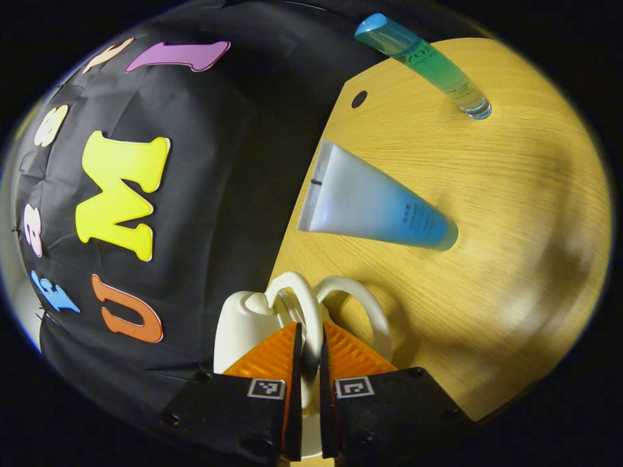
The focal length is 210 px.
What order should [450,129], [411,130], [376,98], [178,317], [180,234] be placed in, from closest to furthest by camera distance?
[450,129]
[411,130]
[376,98]
[180,234]
[178,317]

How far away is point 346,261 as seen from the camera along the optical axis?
26.9cm

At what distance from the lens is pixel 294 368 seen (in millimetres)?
78

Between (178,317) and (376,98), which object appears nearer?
(376,98)

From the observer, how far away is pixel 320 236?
0.348 meters

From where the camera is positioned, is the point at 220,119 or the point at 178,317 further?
the point at 178,317

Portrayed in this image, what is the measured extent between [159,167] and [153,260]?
0.264 meters

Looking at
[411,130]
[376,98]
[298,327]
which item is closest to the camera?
[298,327]

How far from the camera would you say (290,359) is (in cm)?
8.6

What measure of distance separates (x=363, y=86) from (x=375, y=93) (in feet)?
0.240

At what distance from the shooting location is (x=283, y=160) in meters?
0.415

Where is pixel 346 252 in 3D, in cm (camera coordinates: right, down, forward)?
(4.7, 2.9, 27.4)

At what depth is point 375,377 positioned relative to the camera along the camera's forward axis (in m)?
0.064

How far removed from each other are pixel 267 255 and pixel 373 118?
40.5cm

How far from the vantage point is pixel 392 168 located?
0.733ft

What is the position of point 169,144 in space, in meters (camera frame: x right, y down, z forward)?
(-0.307, -0.218, 0.326)

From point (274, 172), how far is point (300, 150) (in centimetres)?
8.0

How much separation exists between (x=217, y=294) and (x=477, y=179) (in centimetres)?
58.3

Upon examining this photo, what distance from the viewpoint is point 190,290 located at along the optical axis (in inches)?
18.25

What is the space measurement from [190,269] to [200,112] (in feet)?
1.373

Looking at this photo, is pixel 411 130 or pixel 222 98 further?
pixel 222 98

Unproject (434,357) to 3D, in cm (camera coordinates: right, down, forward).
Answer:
(10.6, 12.0, 12.2)

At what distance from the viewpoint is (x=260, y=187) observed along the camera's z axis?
0.423 metres
